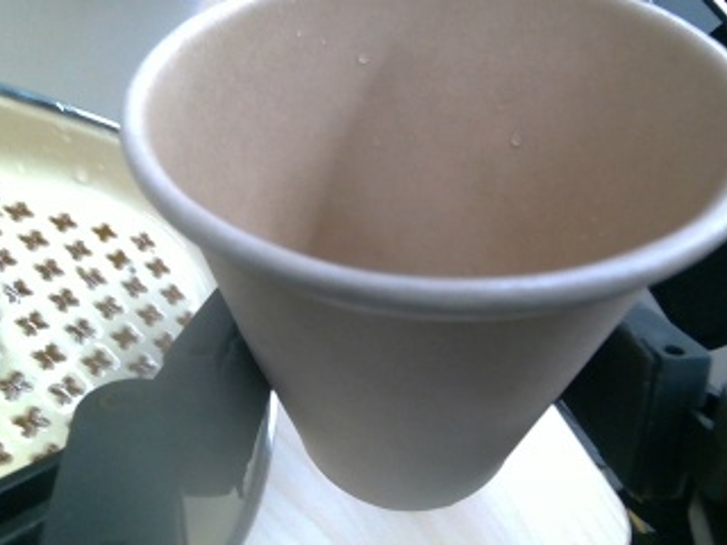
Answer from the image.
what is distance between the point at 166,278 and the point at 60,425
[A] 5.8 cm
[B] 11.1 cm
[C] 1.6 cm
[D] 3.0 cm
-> [A] 5.8 cm
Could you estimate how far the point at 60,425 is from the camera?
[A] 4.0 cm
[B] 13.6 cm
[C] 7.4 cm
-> [B] 13.6 cm
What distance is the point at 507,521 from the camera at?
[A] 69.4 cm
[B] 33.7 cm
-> [B] 33.7 cm
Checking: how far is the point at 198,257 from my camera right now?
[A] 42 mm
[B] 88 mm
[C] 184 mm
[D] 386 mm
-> [C] 184 mm
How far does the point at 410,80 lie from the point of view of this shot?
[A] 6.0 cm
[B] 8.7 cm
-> [B] 8.7 cm
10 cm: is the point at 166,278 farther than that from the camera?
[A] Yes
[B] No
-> [A] Yes
